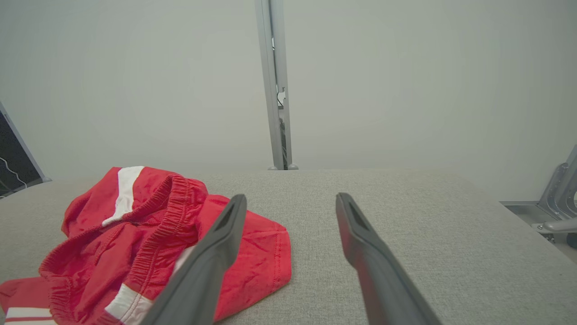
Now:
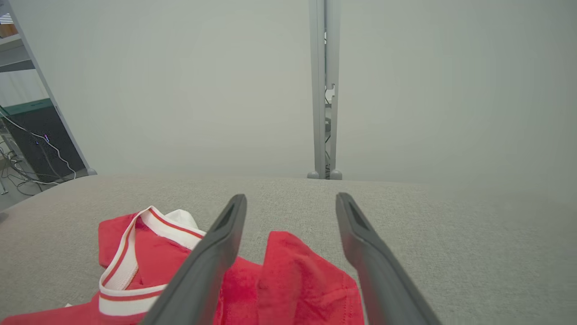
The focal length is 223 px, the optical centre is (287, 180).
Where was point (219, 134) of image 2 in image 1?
[180, 136]
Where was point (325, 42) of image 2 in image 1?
[273, 49]
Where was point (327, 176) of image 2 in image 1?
[285, 169]
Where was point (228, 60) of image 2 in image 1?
[185, 66]
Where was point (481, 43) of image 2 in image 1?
[401, 52]
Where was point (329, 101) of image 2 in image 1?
[281, 103]
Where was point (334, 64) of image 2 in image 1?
[283, 70]
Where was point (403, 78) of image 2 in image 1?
[342, 81]
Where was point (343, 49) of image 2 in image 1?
[290, 57]
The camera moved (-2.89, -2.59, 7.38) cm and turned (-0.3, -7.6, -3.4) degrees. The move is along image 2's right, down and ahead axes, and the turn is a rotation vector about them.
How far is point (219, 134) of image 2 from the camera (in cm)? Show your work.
Same point in image 1: (180, 136)
Lens distortion: small
Corrected for the turn = (180, 136) rotated by (0.3, 7.6, 3.4) degrees = (217, 132)
Disparity in x = 217 − 219 = -2 px, too small to triangulate
Depth ≈ 75.1 cm
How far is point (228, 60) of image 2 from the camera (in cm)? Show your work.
Same point in image 1: (185, 66)
Lens distortion: small
Corrected for the turn = (185, 66) rotated by (0.3, 7.6, 3.4) degrees = (225, 65)
Disparity in y = 65 − 60 = 5 px, too small to triangulate
Depth ≈ 63.2 cm
